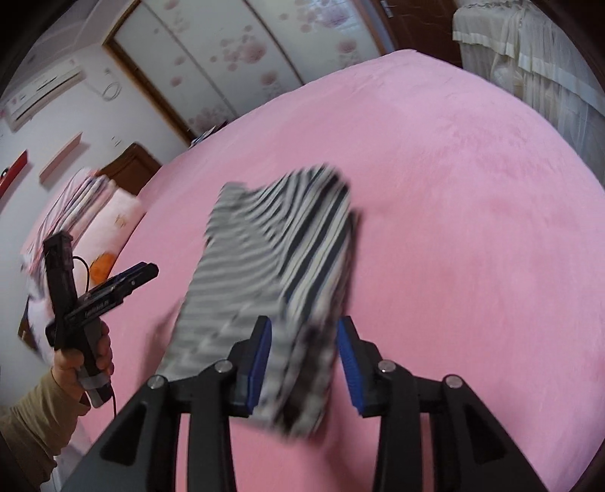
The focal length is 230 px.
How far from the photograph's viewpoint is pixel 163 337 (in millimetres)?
312

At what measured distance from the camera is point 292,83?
1540 millimetres

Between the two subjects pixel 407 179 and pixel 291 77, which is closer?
pixel 407 179

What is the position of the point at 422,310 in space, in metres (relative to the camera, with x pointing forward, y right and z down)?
(0.164, 0.094, 0.039)

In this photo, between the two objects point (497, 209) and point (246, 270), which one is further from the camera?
point (246, 270)

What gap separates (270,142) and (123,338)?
626 millimetres

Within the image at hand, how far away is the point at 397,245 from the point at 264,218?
0.576 ft

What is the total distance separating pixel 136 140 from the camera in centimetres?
150.3

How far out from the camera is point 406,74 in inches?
18.54

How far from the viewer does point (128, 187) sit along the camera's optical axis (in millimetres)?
1358

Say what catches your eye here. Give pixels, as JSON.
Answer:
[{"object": "garment", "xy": [280, 250]}]

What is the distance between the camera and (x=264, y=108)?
39.85 inches

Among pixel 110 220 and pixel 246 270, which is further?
pixel 110 220

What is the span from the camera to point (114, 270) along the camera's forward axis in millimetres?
770

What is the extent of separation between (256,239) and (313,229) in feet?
0.290

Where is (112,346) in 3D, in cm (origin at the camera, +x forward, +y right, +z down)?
(41.8, -49.8, 22.1)

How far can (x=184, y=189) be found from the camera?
0.773m

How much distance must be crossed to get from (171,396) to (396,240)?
0.212 metres
